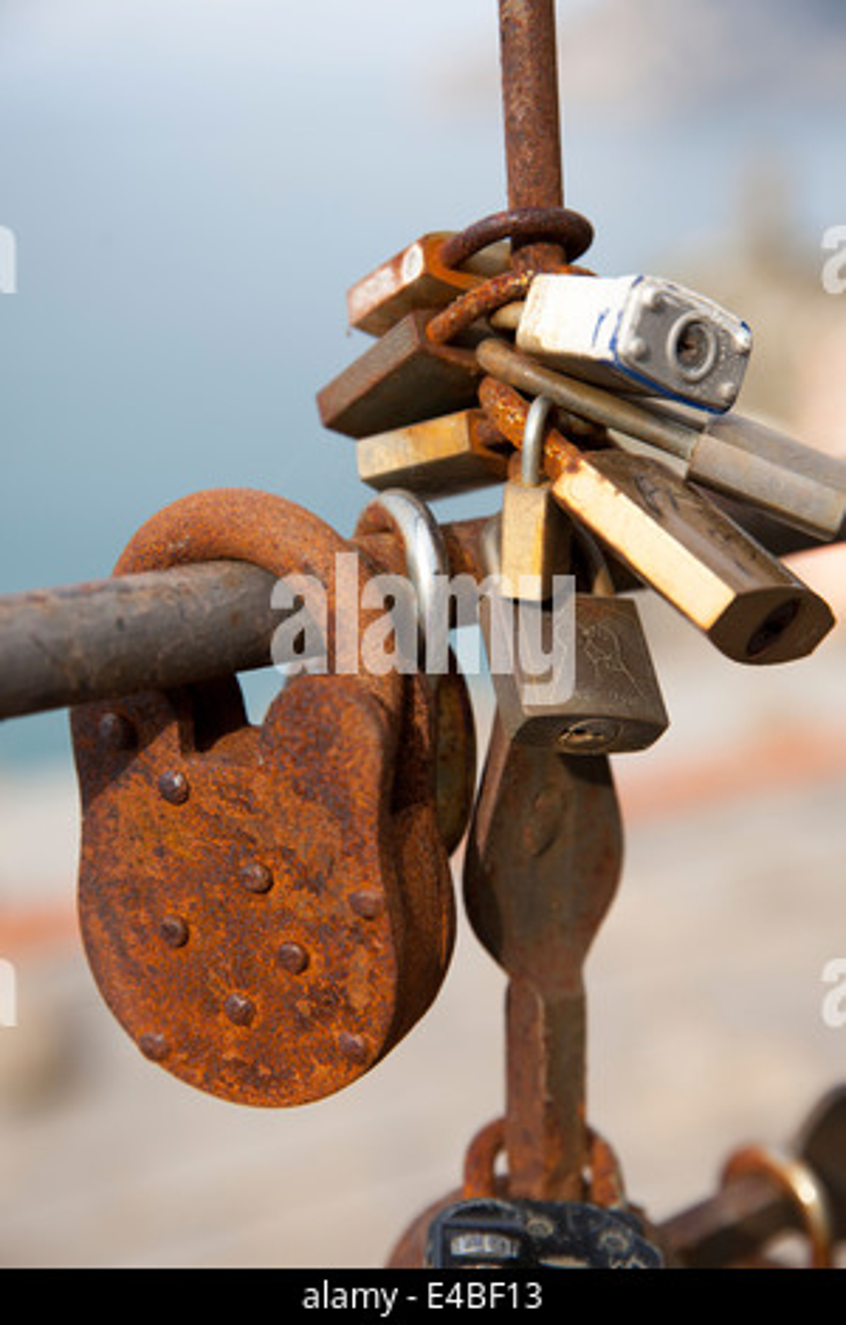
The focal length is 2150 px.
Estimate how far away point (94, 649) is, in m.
0.40
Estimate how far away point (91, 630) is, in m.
0.40
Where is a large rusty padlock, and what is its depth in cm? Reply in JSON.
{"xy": [263, 847], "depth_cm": 45.1}
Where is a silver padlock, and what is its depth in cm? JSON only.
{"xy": [638, 336], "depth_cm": 41.7}
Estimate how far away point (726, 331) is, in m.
0.43
